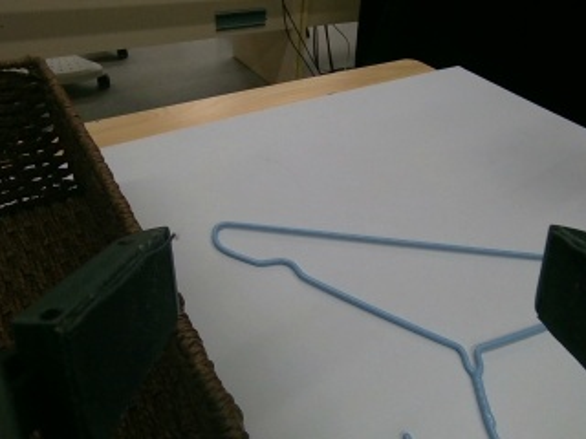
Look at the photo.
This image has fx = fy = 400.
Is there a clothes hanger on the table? Yes, there is.
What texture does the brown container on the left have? A woven, wicker-like texture
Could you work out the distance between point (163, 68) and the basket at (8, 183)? 179.7 centimeters.
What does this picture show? A blue clothes hanger lies on a white surface beside a brown woven basket, with two dark gripper fingers in the foreground.
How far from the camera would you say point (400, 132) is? 48.7 centimeters.
